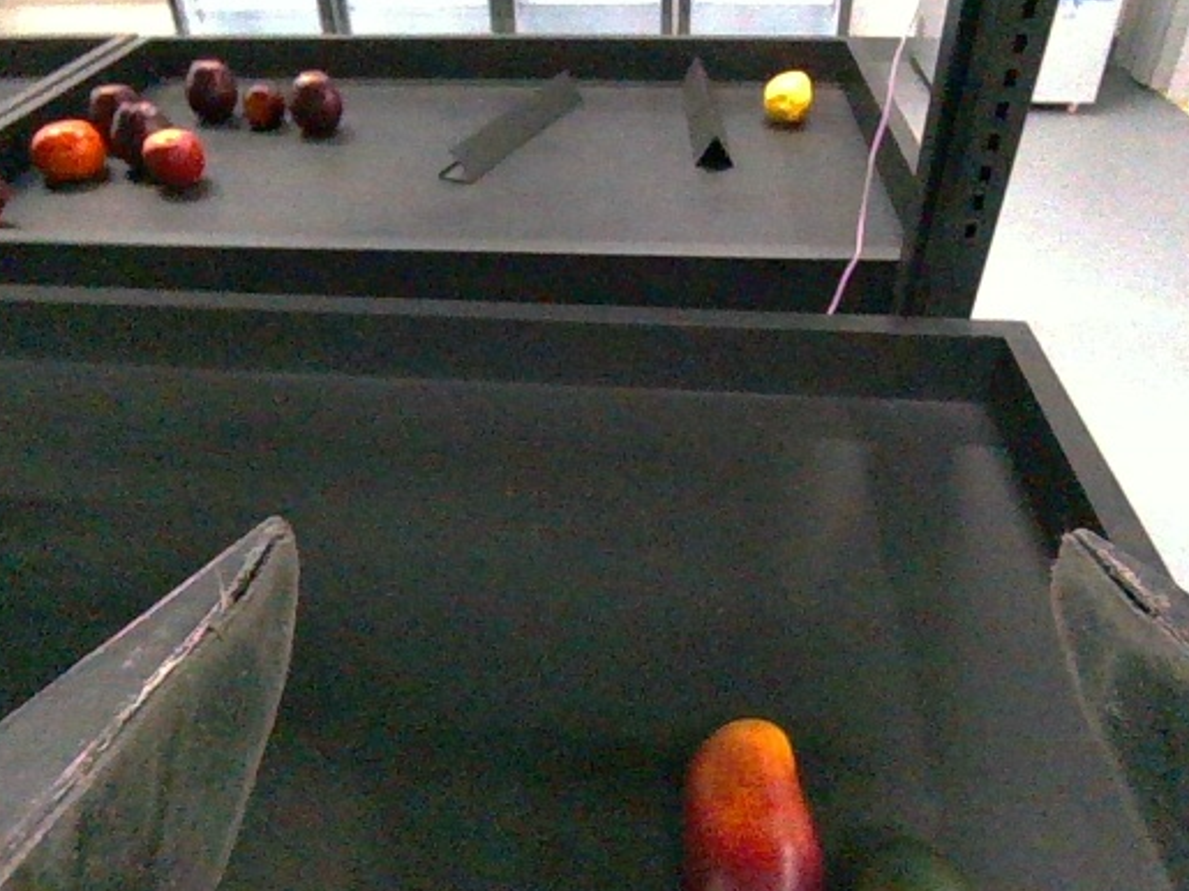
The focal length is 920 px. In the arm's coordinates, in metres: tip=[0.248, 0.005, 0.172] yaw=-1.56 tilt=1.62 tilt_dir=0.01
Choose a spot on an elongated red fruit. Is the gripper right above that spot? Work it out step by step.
Elongated red fruit: pixel (749, 825)
Spot straight below the gripper: below the image
Gap right in the image ≈ 0.056 m
Gap up in the image ≈ 0.211 m
Image right, in the arm's axes = (cos(yaw), sin(yaw)) = (cos(-1.56), sin(-1.56)) = (0.011, -1.000)
Image up, in the arm's axes = (-sin(yaw), cos(yaw)) = (1.000, 0.011)
Move = gap right × image right + gap up × image up = 0.056 × (0.011, -1.000) + 0.211 × (1.000, 0.011) = (0.212, -0.054) m
Goal = tip + move = (0.248, 0.005) + (0.212, -0.054) = (0.460, -0.049) m
Length of the move = √(0.212² + (-0.054)²) = 0.219 m
Lined up (within 0.02 m)? 0.219 ≥ 0.02, so no
